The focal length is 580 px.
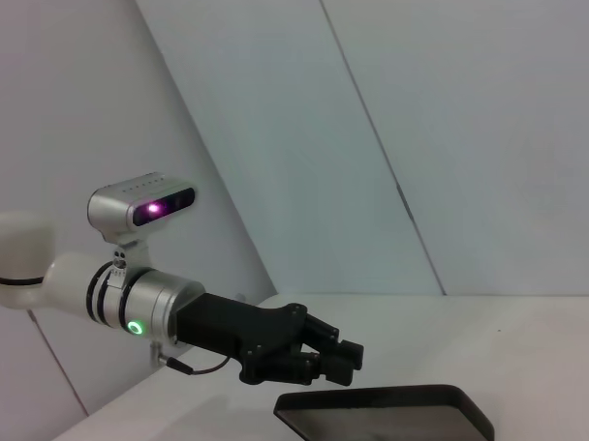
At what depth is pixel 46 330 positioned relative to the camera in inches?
34.48

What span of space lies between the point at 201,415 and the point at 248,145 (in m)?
0.40

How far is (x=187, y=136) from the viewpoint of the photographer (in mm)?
1010

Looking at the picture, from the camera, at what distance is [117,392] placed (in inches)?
36.77

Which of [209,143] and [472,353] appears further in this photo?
[209,143]

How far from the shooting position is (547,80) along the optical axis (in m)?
0.53

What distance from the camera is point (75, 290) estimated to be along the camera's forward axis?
1.643 feet

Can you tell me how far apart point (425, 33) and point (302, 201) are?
34.0 centimetres

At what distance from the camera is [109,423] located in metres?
0.79

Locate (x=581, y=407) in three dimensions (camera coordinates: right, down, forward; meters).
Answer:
(0.223, 0.146, 0.458)

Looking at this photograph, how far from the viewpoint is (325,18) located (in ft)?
2.21

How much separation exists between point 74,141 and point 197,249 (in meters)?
0.27

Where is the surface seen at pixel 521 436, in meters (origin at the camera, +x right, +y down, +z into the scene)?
(0.174, 0.166, 0.453)

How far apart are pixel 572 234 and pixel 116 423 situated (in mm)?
605

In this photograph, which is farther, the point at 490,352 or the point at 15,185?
the point at 15,185

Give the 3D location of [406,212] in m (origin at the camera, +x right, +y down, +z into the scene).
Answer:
(0.139, -0.010, 0.727)

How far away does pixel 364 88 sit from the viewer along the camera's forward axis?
0.68m

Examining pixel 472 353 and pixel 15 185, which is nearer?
pixel 472 353

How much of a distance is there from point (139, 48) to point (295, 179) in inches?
13.95

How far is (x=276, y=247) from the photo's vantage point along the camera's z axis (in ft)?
3.22

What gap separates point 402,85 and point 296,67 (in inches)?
6.37
